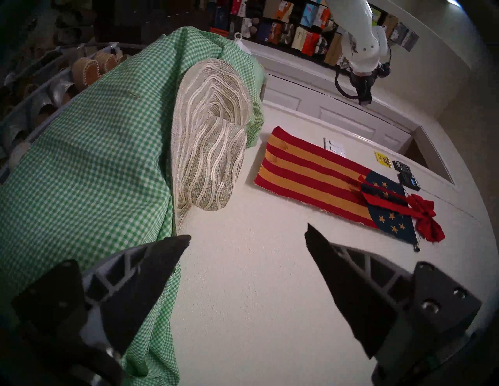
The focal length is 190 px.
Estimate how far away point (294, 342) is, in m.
0.407
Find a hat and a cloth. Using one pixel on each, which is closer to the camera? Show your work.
Hat: at (211, 151), depth ≈ 32.9 cm
Cloth: at (80, 175), depth ≈ 18.4 cm
Comparison: 18.4 < 32.9
Closer: cloth
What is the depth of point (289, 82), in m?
1.591
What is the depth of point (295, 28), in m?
1.541
